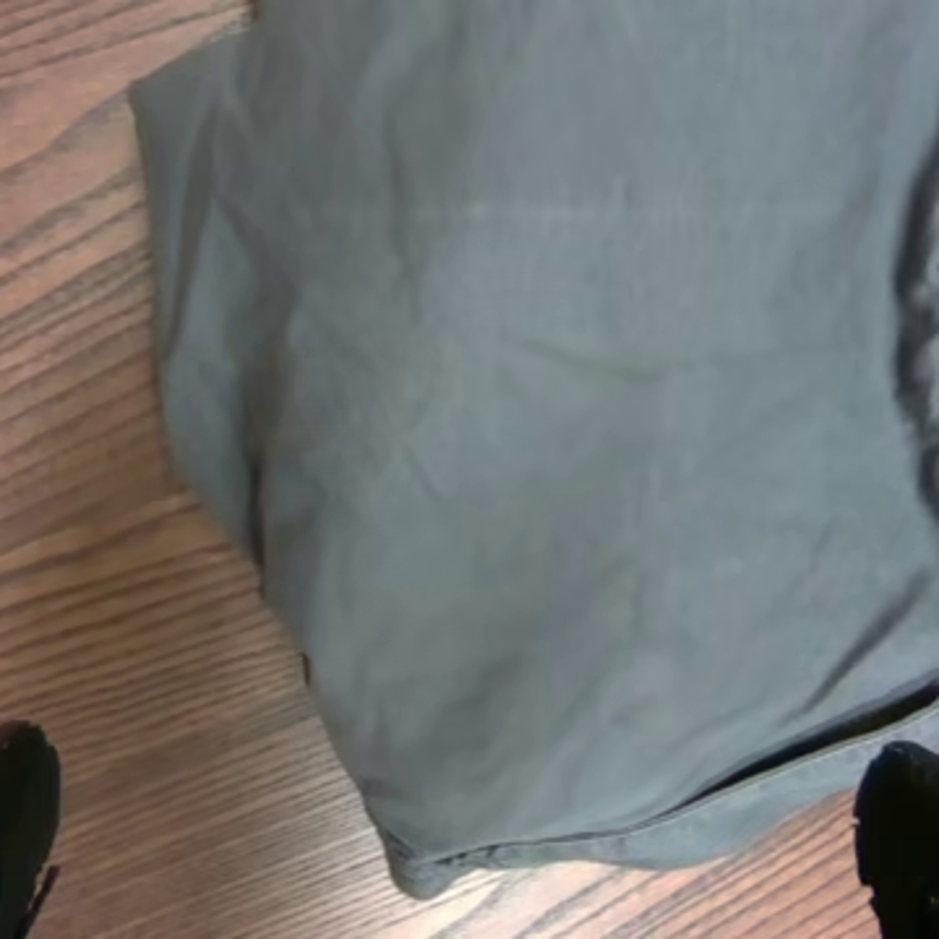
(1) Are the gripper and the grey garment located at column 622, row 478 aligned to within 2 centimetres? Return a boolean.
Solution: False
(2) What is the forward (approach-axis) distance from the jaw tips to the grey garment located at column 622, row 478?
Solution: About 5.1 inches, forward only.
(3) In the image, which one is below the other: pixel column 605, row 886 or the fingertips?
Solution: Pixel column 605, row 886 appears below the fingertips in the image.
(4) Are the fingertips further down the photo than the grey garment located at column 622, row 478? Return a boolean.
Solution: True.
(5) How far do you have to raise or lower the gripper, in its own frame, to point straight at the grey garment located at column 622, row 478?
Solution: It's 1.1 inches down in the gripper's frame.
